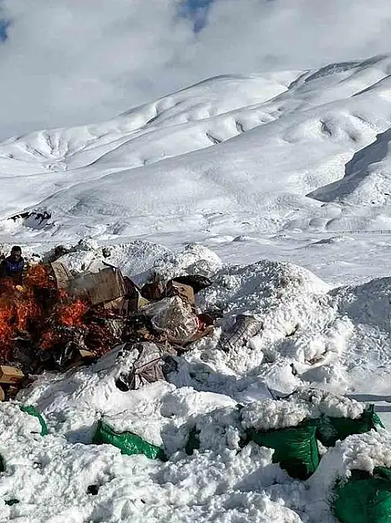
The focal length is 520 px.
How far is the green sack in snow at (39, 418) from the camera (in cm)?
371.7
